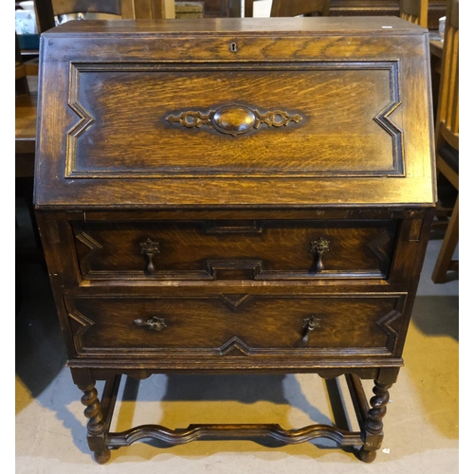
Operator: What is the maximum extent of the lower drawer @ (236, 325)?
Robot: It's 0.71 metres long.
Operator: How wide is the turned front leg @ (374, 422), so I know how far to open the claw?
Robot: 0.04 metres, roughly.
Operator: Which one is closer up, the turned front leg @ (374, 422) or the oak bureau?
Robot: The oak bureau is nearer.
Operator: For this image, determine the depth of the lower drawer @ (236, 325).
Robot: Roughly 1.50 metres from the viewpoint.
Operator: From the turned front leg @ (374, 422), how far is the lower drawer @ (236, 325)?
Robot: Around 0.44 metres, point to point.
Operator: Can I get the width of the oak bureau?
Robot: 0.78 metres, roughly.
